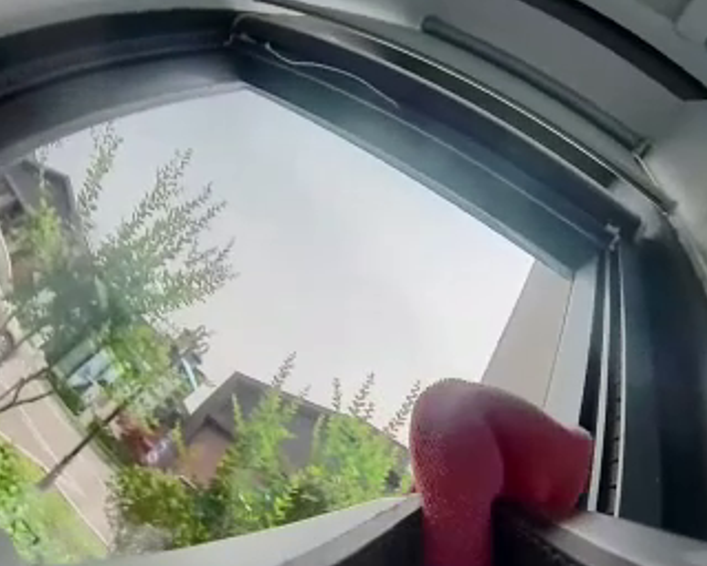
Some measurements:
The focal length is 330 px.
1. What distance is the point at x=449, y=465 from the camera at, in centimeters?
Approximately 8.4 centimeters
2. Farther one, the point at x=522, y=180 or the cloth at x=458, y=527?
The point at x=522, y=180
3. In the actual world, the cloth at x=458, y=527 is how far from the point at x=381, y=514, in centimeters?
Approximately 2.3 centimeters
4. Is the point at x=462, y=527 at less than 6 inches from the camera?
Yes
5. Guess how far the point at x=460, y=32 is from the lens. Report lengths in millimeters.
Approximately 926 millimeters
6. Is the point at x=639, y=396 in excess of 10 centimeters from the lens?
Yes
